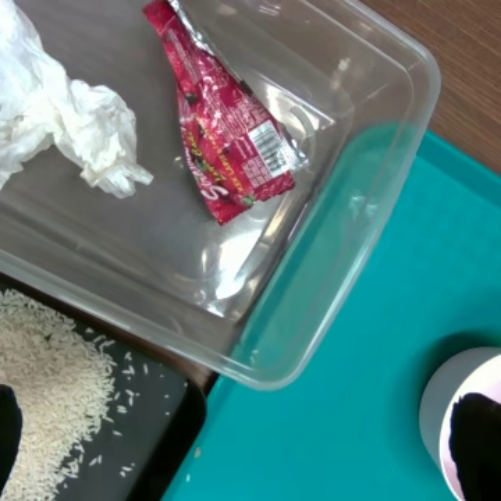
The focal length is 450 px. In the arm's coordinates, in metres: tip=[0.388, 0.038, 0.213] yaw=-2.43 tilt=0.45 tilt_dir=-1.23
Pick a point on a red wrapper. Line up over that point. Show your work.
Red wrapper: pixel (241, 155)
Where the gripper would land: (181, 288)
Gap right in the image ≈ 0.035 m
Gap up in the image ≈ 0.087 m
Image right, in the arm's axes = (cos(yaw), sin(yaw)) = (cos(-2.43), sin(-2.43)) = (-0.757, -0.653)
Image up, in the arm's axes = (-sin(yaw), cos(yaw)) = (0.653, -0.757)
Move = gap right · image right + gap up · image up = 0.035 · (-0.757, -0.653) + 0.087 · (0.653, -0.757) = (0.030, -0.089) m
New position = tip + move = (0.388, 0.038) + (0.030, -0.089) = (0.418, -0.051) m
Distance to move = √(0.030² + (-0.089)²) = 0.094 m
Lined up before the move (within 0.02 m)? 0.094 ≥ 0.02, so no
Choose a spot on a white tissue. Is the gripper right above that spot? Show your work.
White tissue: pixel (49, 110)
Where the gripper would land: (181, 288)
Gap right in the image ≈ -0.074 m
Gap up in the image ≈ 0.103 m
Image right, in the arm's axes = (cos(yaw), sin(yaw)) = (cos(-2.43), sin(-2.43)) = (-0.757, -0.653)
Image up, in the arm's axes = (-sin(yaw), cos(yaw)) = (0.653, -0.757)
Move = gap right · image right + gap up · image up = -0.074 · (-0.757, -0.653) + 0.103 · (0.653, -0.757) = (0.123, -0.030) m
New position = tip + move = (0.388, 0.038) + (0.123, -0.030) = (0.511, 0.008) m
Distance to move = √(0.123² + (-0.030)²) = 0.127 m
Lined up (within 0.02 m)? 0.127 ≥ 0.02, so no
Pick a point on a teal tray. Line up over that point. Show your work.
Teal tray: pixel (489, 276)
Where the gripper would land: (181, 288)
Gap right in the image ≈ 0.236 m
Gap up in the image ≈ 0.006 m
Image right, in the arm's axes = (cos(yaw), sin(yaw)) = (cos(-2.43), sin(-2.43)) = (-0.757, -0.653)
Image up, in the arm's axes = (-sin(yaw), cos(yaw)) = (0.653, -0.757)
Move = gap right · image right + gap up · image up = 0.236 · (-0.757, -0.653) + 0.006 · (0.653, -0.757) = (-0.175, -0.159) m
New position = tip + move = (0.388, 0.038) + (-0.175, -0.159) = (0.213, -0.121) m
Distance to move = √((-0.175)² + (-0.159)²) = 0.236 m
Lined up before the move (within 0.02 m)? 0.236 ≥ 0.02, so no
